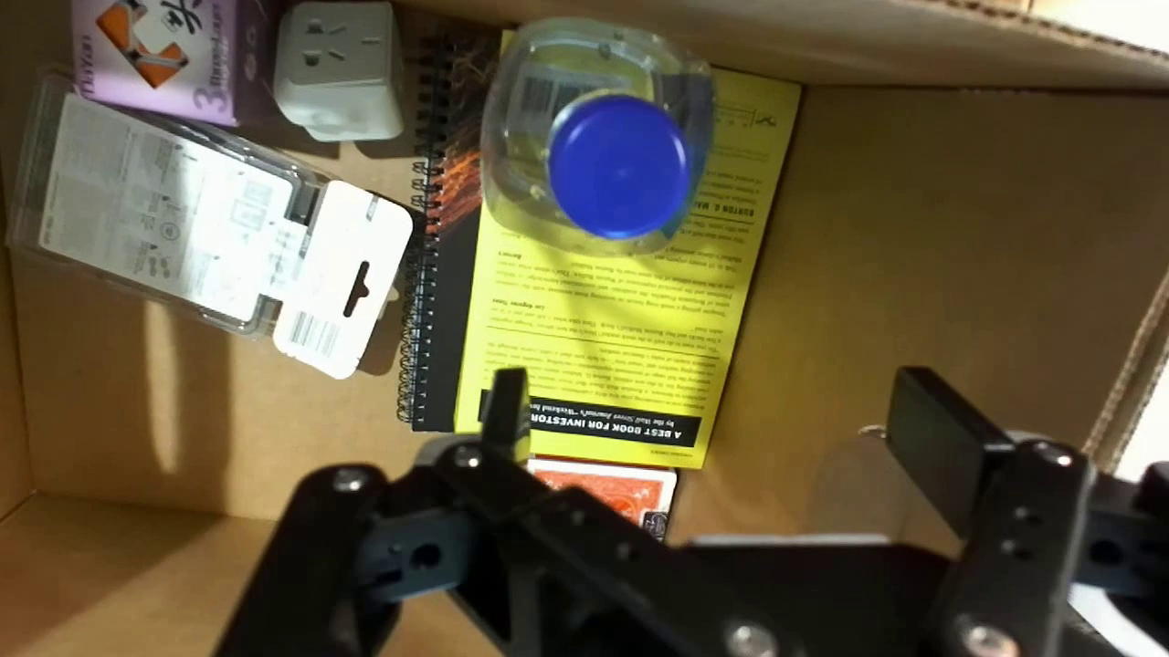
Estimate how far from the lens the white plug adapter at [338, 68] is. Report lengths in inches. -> 11.1in.
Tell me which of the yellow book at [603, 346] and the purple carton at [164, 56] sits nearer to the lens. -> The purple carton.
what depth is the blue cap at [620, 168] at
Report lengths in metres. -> 0.138m.
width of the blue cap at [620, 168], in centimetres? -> 2.9cm.
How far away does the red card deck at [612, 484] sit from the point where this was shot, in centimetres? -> 40.8cm.
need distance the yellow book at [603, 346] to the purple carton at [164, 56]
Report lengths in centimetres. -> 22.7cm.
